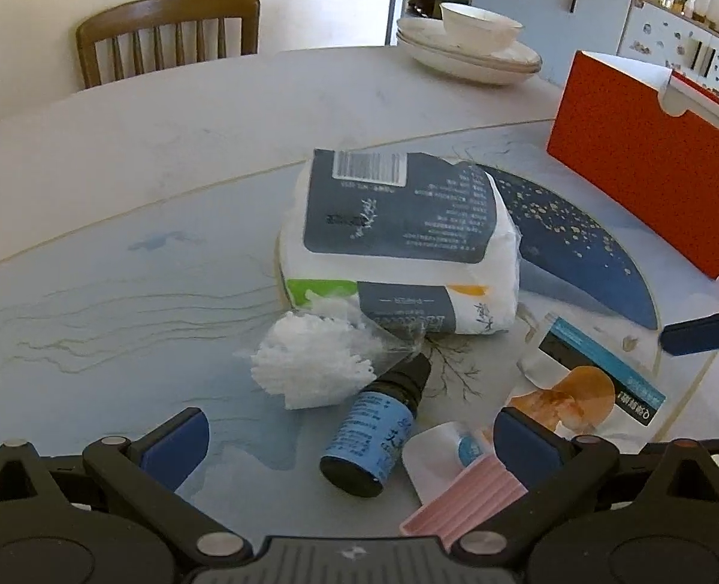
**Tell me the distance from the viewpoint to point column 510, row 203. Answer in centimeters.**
31.8 cm, roughly.

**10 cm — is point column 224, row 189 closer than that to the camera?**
No.

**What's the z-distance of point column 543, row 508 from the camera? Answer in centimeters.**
Maybe 6.7 cm.

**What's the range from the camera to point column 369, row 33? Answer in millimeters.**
Its depth is about 1256 mm.

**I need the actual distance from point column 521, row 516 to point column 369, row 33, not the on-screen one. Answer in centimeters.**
The distance is about 146.6 cm.

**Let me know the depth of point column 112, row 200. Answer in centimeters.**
The depth is 27.8 cm.

